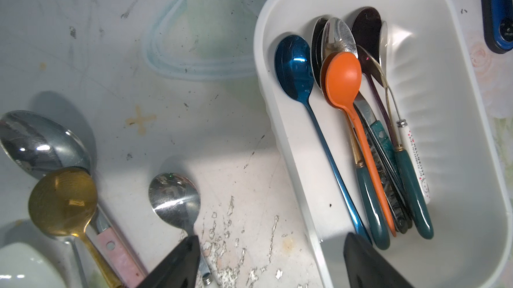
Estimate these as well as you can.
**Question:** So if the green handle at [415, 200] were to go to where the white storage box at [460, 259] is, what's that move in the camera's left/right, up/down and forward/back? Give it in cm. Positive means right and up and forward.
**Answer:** +2.7, -4.2, -1.6

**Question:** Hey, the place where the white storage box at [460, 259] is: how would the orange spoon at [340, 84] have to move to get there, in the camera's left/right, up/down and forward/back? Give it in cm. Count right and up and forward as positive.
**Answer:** +10.2, -14.2, -0.6

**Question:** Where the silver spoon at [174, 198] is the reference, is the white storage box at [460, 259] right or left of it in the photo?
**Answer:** right

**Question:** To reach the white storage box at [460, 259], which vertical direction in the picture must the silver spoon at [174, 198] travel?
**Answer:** down

